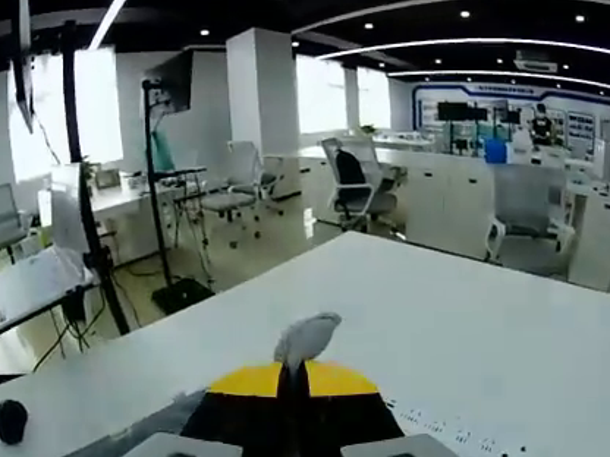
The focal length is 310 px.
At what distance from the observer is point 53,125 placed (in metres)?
3.051

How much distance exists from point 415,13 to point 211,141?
3.719 metres

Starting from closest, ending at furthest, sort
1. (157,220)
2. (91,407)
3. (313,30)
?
(91,407) → (157,220) → (313,30)

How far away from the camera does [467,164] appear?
2440 millimetres

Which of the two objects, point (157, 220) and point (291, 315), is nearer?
point (291, 315)

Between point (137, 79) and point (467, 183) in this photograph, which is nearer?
point (467, 183)

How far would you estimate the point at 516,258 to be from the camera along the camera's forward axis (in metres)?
1.617

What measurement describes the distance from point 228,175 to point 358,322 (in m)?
2.999

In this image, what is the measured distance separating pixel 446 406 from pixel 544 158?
289.4 centimetres

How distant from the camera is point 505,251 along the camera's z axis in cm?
170.0

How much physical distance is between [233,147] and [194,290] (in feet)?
6.400

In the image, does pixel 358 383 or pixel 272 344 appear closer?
pixel 358 383

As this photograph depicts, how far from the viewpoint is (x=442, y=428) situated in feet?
1.123

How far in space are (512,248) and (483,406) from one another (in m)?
1.755

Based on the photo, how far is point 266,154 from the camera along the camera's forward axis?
418.2cm

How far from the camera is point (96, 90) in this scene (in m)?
3.293

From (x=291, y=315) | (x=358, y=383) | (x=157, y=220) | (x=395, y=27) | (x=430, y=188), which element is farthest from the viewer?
(x=395, y=27)

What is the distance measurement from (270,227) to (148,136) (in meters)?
1.962

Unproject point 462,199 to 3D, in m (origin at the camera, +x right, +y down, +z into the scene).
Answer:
(1.299, -0.229, 2.303)

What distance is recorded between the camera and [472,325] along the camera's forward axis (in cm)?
55.2

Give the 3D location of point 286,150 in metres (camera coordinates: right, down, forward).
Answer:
(-0.266, -1.175, 4.519)

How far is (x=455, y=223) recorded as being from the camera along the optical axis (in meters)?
2.399

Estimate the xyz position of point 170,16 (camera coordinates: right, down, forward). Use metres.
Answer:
(-1.785, -2.904, 3.192)
